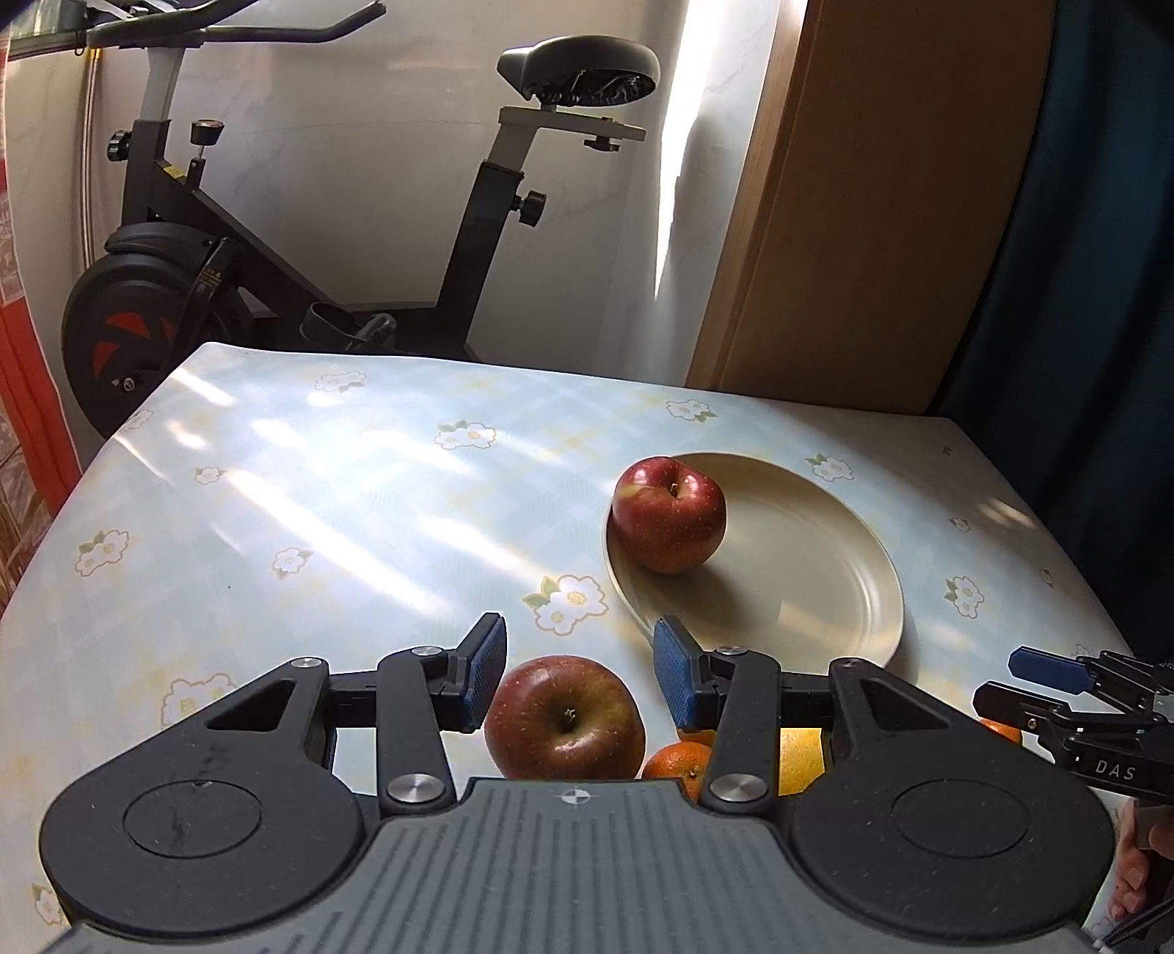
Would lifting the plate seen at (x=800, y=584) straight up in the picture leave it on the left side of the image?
No.

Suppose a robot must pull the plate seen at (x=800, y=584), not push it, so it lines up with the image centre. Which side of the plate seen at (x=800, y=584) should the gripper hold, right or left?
Left.

